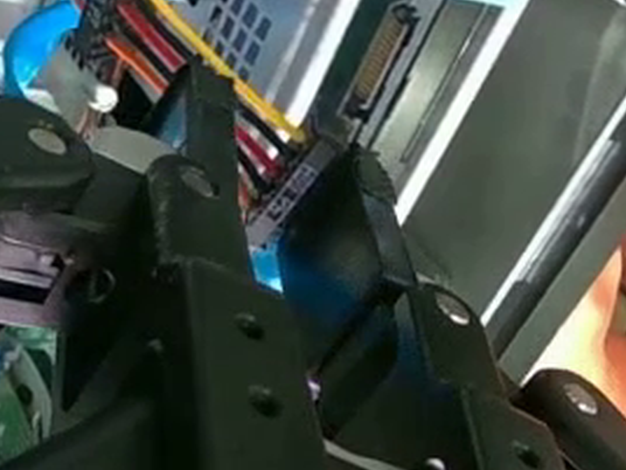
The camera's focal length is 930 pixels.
1. What is the Euclidean distance between the spot at (129, 340) and the spot at (360, 293) in metres? Tell me briefly.
About 0.042 meters apart.
2. What's the distance to the spot at (487, 87) from the camera position in metres? Answer in a sentence.
The camera is 0.284 meters from the spot at (487, 87).
3. Tell me if the spot at (330, 382) is nearer to the camera than 0.06 meters.
no
4. How much more remote from the camera is the spot at (360, 293) than the spot at (435, 443) in metres? Tell me briefly.
Close to 0.033 meters.
5. Which of the two, the spot at (129, 340) or the spot at (363, 157), is further from the camera? Answer in a sentence.
The spot at (363, 157) is further away.
6. Depth of the spot at (73, 323) from the viewer in metres? Answer in a sentence.
Its depth is about 0.114 meters.
